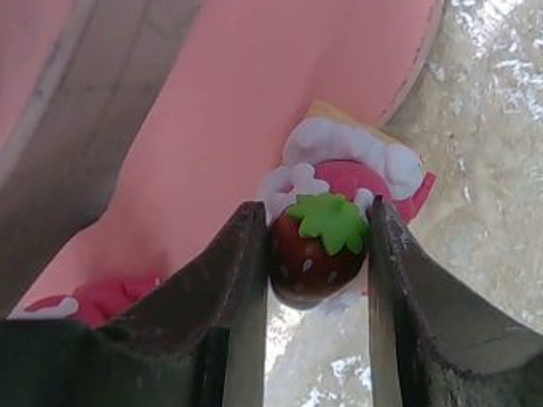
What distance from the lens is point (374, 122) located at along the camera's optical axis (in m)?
0.200

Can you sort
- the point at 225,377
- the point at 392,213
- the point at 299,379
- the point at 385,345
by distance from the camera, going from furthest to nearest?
the point at 299,379 > the point at 392,213 > the point at 385,345 > the point at 225,377

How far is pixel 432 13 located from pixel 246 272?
12.3 centimetres

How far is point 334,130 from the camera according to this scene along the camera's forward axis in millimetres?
163

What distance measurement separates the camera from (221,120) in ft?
0.714

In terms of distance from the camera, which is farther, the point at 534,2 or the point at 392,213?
the point at 534,2

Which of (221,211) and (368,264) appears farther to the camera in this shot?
(221,211)

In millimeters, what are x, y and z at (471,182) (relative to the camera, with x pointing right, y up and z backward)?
(72, 7, -220)

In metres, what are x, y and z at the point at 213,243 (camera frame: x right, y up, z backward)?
(-0.011, -0.007, -0.119)

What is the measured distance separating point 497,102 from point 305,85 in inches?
2.69

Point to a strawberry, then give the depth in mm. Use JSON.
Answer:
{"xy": [317, 249], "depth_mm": 134}

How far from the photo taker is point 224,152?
21.9cm

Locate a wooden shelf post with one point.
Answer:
(146,23)

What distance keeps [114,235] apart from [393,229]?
0.140 metres

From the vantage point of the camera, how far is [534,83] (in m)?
0.208

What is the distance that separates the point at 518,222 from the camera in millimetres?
216

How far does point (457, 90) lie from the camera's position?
0.217 metres

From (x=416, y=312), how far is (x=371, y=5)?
0.135 metres

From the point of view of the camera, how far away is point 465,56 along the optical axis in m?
0.214
